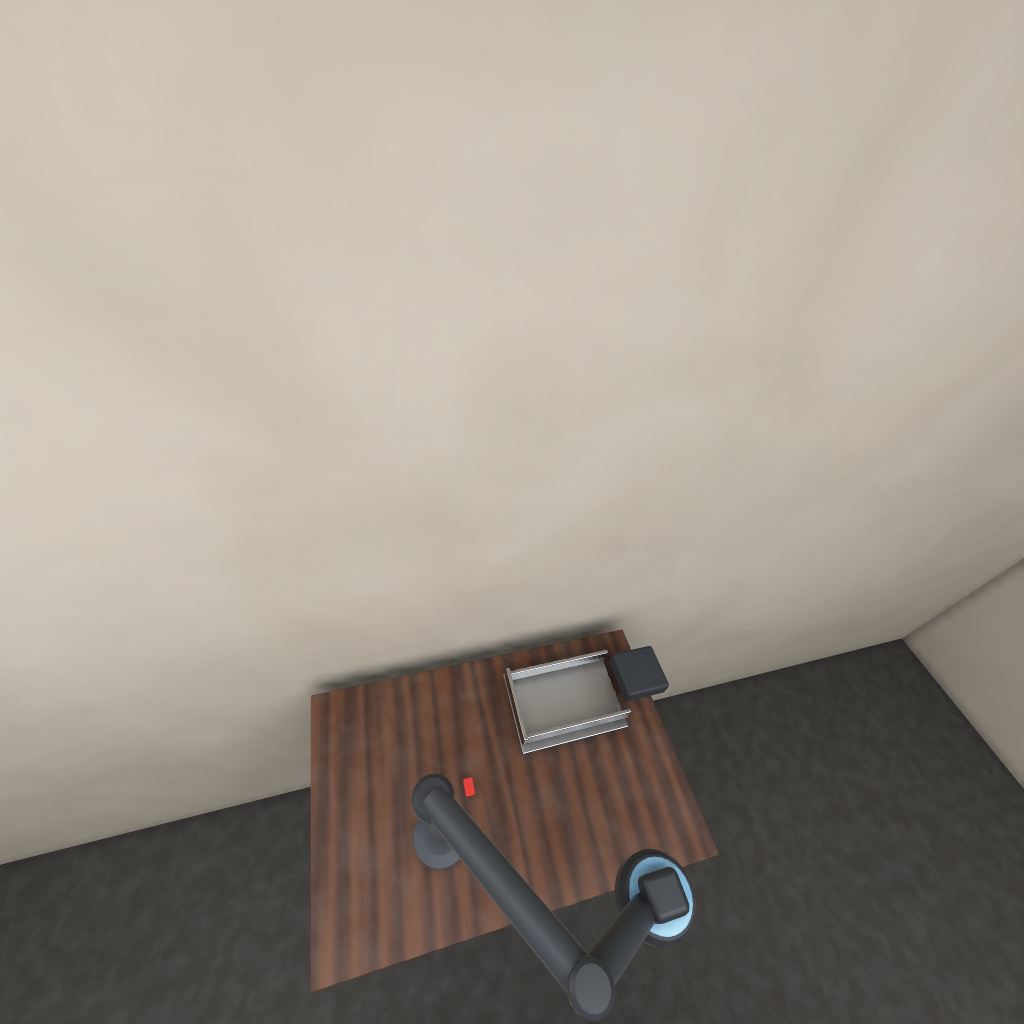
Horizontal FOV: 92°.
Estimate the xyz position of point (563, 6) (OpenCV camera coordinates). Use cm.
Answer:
(3.5, -34.4, 33.3)

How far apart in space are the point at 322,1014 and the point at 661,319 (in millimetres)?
1754

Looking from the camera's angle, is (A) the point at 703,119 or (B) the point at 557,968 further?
(B) the point at 557,968

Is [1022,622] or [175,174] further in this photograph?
[1022,622]

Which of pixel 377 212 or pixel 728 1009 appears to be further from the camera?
pixel 728 1009

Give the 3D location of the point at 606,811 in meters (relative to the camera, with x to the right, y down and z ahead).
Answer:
(0.171, 0.542, 0.885)

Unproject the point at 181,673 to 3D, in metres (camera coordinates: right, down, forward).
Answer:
(-0.575, 0.281, 0.851)

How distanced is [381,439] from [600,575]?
552mm

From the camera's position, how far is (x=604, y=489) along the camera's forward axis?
0.756 meters

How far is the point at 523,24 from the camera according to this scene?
0.334 m

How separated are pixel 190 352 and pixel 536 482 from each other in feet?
1.408

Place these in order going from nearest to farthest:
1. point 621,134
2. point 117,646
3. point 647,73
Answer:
1. point 647,73
2. point 621,134
3. point 117,646

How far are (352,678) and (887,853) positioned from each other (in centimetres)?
177.4

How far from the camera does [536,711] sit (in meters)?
0.983

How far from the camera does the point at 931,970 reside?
137.8 cm

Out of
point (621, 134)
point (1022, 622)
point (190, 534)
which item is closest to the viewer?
point (621, 134)

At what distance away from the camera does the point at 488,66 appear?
346mm

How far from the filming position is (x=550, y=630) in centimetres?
110.4

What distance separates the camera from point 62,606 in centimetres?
65.1

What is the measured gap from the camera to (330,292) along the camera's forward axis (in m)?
0.435

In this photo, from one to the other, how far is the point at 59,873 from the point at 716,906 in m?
1.872

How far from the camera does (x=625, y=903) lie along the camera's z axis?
61.6 cm

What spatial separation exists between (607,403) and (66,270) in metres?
0.526
